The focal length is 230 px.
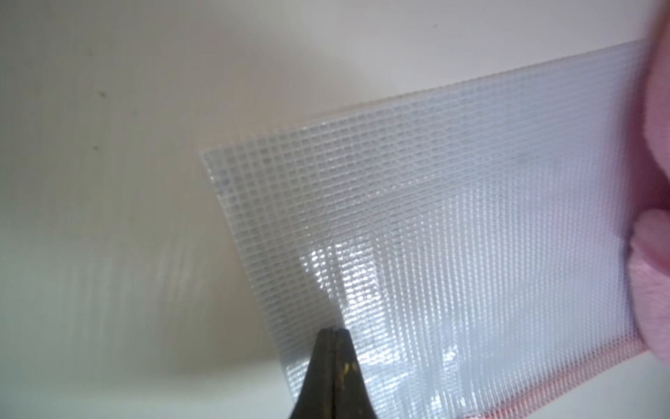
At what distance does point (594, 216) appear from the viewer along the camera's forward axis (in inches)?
4.56

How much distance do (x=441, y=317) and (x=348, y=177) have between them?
75 millimetres

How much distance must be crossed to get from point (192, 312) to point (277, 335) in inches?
1.20

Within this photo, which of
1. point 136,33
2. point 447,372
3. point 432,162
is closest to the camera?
point 136,33

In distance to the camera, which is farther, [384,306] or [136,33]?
[384,306]

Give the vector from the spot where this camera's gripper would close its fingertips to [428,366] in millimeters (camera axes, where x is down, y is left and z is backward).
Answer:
(19, -44, -14)

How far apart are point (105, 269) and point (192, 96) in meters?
0.06

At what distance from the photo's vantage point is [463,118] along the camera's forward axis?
88 millimetres

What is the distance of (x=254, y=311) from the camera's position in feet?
0.27

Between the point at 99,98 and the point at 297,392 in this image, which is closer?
the point at 99,98

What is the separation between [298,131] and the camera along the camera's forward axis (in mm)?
74

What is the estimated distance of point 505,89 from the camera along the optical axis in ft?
0.29

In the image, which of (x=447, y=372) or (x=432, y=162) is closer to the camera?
(x=432, y=162)

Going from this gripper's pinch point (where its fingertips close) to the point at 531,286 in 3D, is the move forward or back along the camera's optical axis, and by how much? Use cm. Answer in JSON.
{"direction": "forward", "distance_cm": 2.0}

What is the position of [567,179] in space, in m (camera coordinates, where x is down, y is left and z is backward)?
(-0.012, -0.107, -0.107)

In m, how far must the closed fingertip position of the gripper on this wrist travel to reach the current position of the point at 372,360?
0.02

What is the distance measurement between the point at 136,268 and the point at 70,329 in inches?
1.03

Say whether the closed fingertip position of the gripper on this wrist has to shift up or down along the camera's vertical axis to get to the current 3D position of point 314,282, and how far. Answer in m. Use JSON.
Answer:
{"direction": "up", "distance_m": 0.025}

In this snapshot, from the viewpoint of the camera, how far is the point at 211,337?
0.275ft

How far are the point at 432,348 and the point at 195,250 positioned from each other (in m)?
0.11

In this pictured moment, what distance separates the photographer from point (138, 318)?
0.08 m

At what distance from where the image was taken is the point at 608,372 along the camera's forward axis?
15.0 centimetres

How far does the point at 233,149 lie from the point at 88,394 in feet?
0.30

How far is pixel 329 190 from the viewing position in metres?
0.08

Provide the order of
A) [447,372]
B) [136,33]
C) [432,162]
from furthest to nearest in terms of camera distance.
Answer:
[447,372] → [432,162] → [136,33]

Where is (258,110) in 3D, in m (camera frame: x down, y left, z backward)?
(-0.028, 0.023, -0.071)

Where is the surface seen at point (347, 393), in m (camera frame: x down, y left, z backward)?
(0.047, -0.004, -0.063)
